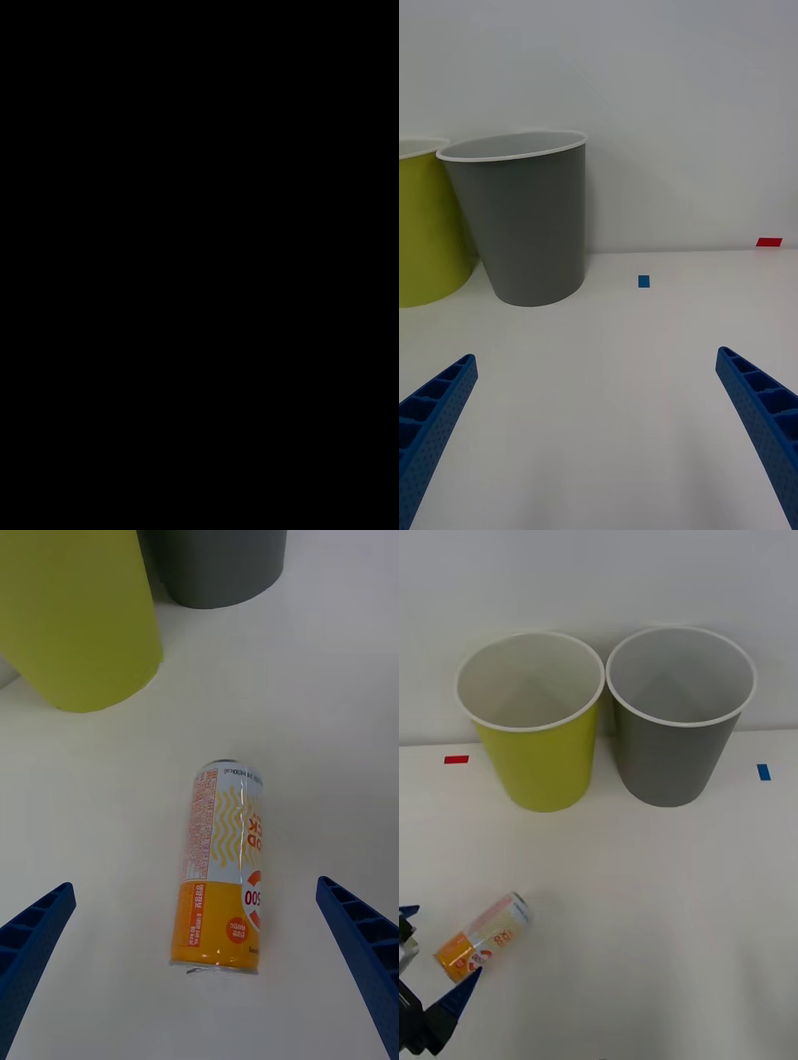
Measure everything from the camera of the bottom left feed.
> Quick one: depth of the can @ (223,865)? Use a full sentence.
Relative to the camera, the can @ (223,865) sits at a depth of 19.6 cm.
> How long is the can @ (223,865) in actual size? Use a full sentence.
The real-world length of the can @ (223,865) comes to approximately 13.1 cm.
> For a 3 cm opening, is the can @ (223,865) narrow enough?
No
